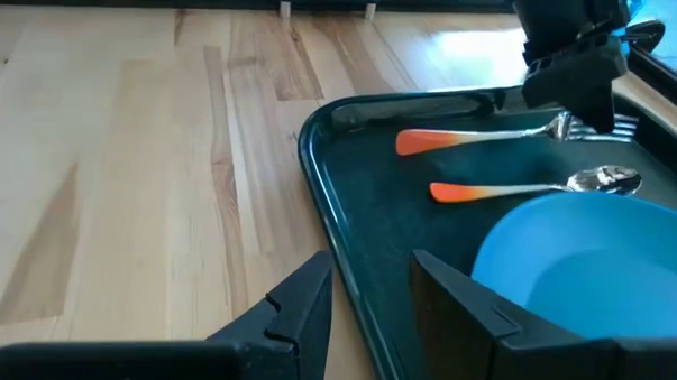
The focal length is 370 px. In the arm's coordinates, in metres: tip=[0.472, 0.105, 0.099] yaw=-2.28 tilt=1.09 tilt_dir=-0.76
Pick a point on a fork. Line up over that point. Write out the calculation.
Fork: pixel (417, 140)
Spot straight below the gripper: (340, 374)
Offset right in the image ≈ 0.063 m
Offset up in the image ≈ 0.182 m
Image right, in the arm's axes = (cos(yaw), sin(yaw)) = (cos(-2.28), sin(-2.28)) = (-0.651, -0.759)
Image up, in the arm's axes = (-sin(yaw), cos(yaw)) = (0.759, -0.651)
Move = offset right × image right + offset up × image up = 0.063 × (-0.651, -0.759) + 0.182 × (0.759, -0.651) = (0.097, -0.166) m
Target = tip + move = (0.472, 0.105) + (0.097, -0.166) = (0.569, -0.061) m
Length of the move = √(0.097² + (-0.166)²) = 0.192 m
Lined up already (within 0.02 m)? 0.192 ≥ 0.02, so no
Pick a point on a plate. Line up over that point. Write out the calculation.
Plate: pixel (584, 258)
Spot straight below the gripper: (340, 374)
Offset right in the image ≈ 0.165 m
Offset up in the image ≈ 0.075 m
Image right, in the arm's axes = (cos(yaw), sin(yaw)) = (cos(-2.28), sin(-2.28)) = (-0.651, -0.759)
Image up, in the arm's axes = (-sin(yaw), cos(yaw)) = (0.759, -0.651)
Move = offset right × image right + offset up × image up = 0.165 × (-0.651, -0.759) + 0.075 × (0.759, -0.651) = (-0.050, -0.174) m
Target = tip + move = (0.472, 0.105) + (-0.050, -0.174) = (0.422, -0.069) m
Length of the move = √((-0.050)² + (-0.174)²) = 0.181 m
Lined up already (within 0.02 m)? 0.181 ≥ 0.02, so no
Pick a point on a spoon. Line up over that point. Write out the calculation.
Spoon: pixel (616, 179)
Spot straight below the gripper: (340, 374)
Offset right in the image ≈ 0.214 m
Offset up in the image ≈ 0.142 m
Image right, in the arm's axes = (cos(yaw), sin(yaw)) = (cos(-2.28), sin(-2.28)) = (-0.651, -0.759)
Image up, in the arm's axes = (-sin(yaw), cos(yaw)) = (0.759, -0.651)
Move = offset right × image right + offset up × image up = 0.214 × (-0.651, -0.759) + 0.142 × (0.759, -0.651) = (-0.032, -0.255) m
Target = tip + move = (0.472, 0.105) + (-0.032, -0.255) = (0.440, -0.150) m
Length of the move = √((-0.032)² + (-0.255)²) = 0.257 m
Lined up already (within 0.02 m)? 0.257 ≥ 0.02, so no
